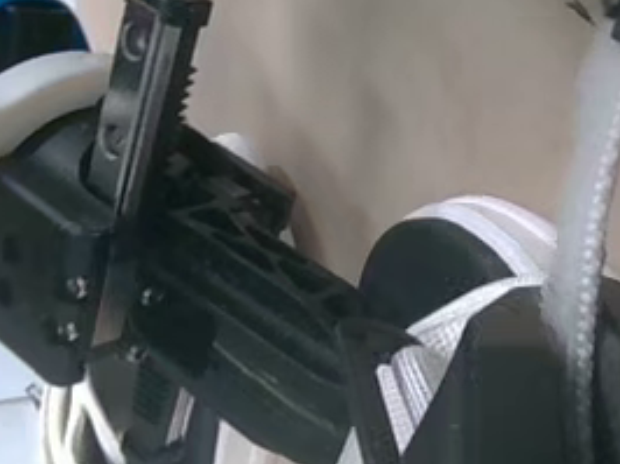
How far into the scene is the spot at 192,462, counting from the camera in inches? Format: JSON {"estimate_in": 13.9}
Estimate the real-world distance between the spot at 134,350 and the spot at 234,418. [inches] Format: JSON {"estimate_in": 1.1}
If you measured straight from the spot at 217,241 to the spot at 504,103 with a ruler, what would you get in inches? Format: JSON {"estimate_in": 2.7}
